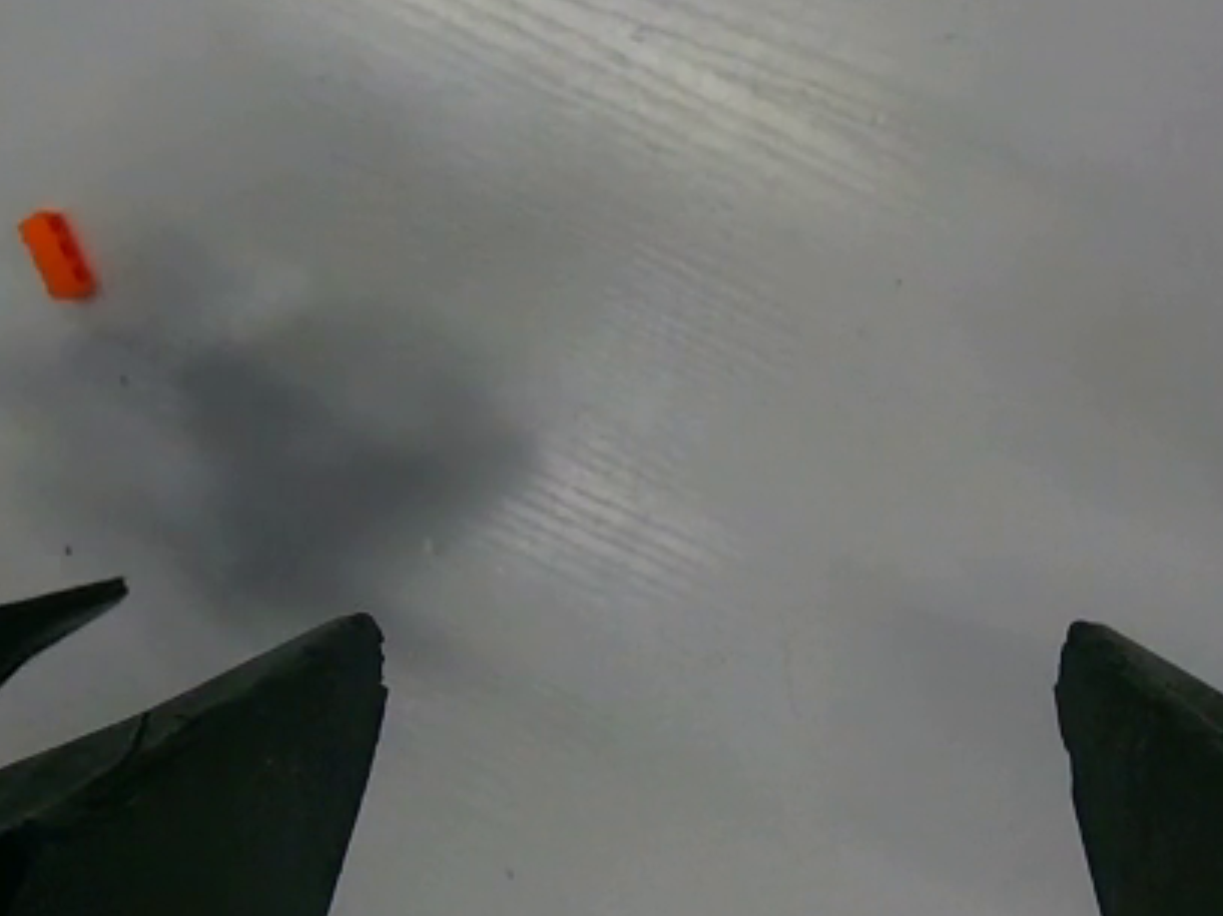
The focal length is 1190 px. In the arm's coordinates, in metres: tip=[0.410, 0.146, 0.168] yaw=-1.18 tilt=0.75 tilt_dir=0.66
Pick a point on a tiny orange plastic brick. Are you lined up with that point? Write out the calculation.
Tiny orange plastic brick: pixel (49, 235)
Going straight down, the gripper lands at: (890, 481)
Error right in the picture ≈ -0.240 m
Error up in the picture ≈ 0.063 m
Picture right, in the arm's axes = (cos(yaw), sin(yaw)) = (cos(-1.18), sin(-1.18)) = (0.381, -0.925)
Picture up, in the arm's axes = (-sin(yaw), cos(yaw)) = (0.925, 0.381)
Move = error right · picture right + error up · picture up = -0.240 · (0.381, -0.925) + 0.063 · (0.925, 0.381) = (-0.033, 0.246) m
New position = tip + move = (0.410, 0.146) + (-0.033, 0.246) = (0.377, 0.392) m
Length of the move = √((-0.033)² + 0.246²) = 0.248 m
Lined up (within 0.02 m)? 0.248 ≥ 0.02, so no
